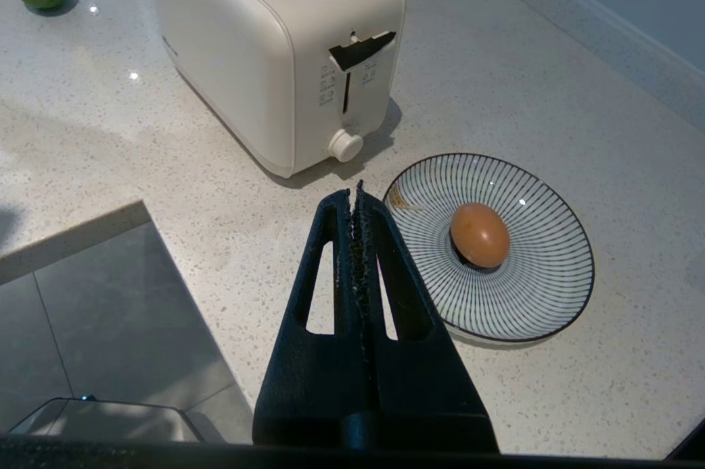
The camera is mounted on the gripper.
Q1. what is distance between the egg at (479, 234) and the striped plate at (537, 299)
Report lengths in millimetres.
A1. My estimate is 75mm.

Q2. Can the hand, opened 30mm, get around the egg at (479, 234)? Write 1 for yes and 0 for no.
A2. 0

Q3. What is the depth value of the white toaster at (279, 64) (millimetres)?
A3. The white toaster at (279, 64) sits about 294mm away.

